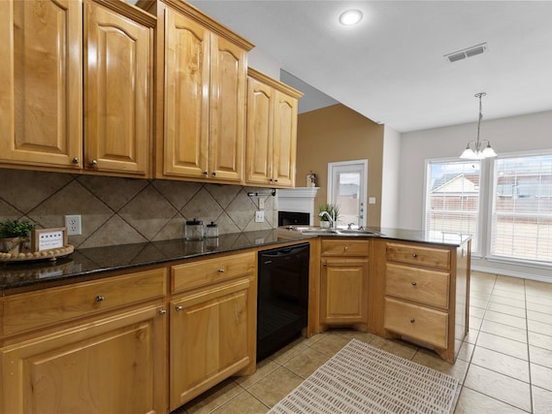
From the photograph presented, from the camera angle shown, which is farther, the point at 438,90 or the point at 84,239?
the point at 438,90

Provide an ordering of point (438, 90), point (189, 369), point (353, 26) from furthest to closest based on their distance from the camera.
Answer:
point (438, 90)
point (353, 26)
point (189, 369)

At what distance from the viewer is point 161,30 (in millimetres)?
1566

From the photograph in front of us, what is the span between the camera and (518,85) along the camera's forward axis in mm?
3123

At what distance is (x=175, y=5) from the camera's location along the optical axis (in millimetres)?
1597

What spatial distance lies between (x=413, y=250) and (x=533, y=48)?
91.0 inches

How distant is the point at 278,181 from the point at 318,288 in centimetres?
103

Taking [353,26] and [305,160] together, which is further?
[305,160]

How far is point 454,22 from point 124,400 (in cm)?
338

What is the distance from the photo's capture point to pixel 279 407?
61.0 inches

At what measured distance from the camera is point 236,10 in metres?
2.10

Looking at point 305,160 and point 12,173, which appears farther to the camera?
point 305,160

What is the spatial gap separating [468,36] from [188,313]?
3.14 metres

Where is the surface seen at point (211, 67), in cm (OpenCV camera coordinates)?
(-43, -94, 179)

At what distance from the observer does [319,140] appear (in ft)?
19.1

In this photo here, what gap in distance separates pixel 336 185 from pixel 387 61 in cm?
306

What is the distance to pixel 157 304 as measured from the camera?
1335mm

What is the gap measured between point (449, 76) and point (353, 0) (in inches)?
70.3

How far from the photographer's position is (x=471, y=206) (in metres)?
4.61

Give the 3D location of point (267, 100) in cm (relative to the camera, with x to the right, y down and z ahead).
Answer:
(-7, -92, 225)

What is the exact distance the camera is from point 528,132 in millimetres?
4050

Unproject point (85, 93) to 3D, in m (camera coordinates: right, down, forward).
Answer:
(-0.94, -0.57, 1.35)

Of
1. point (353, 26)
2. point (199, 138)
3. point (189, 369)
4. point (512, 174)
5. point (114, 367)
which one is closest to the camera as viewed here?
point (114, 367)
